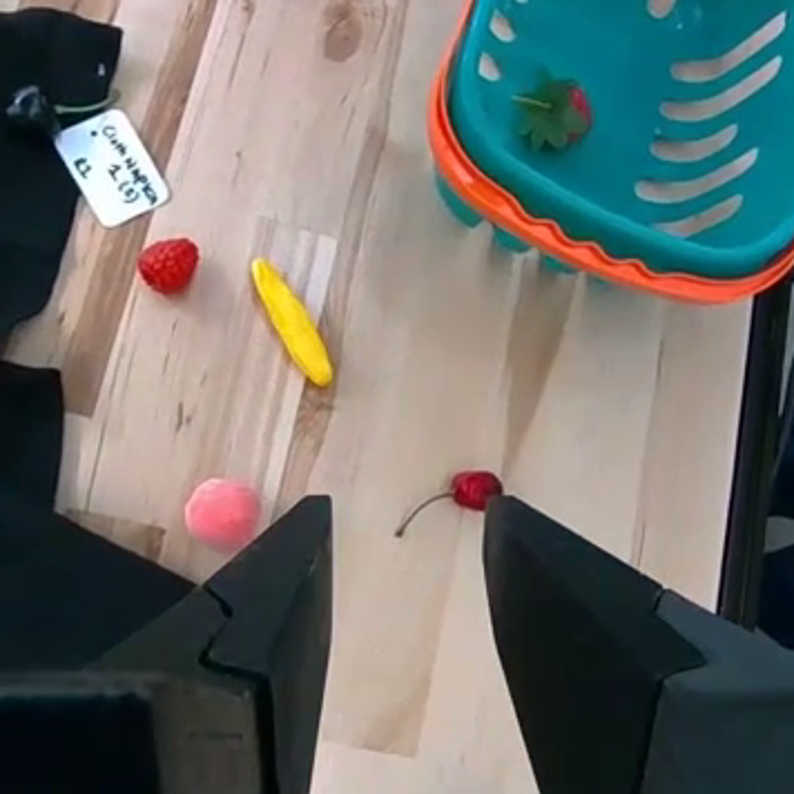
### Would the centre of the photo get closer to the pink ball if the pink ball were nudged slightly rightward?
Yes.

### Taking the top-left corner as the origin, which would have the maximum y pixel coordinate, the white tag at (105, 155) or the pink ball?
The pink ball.

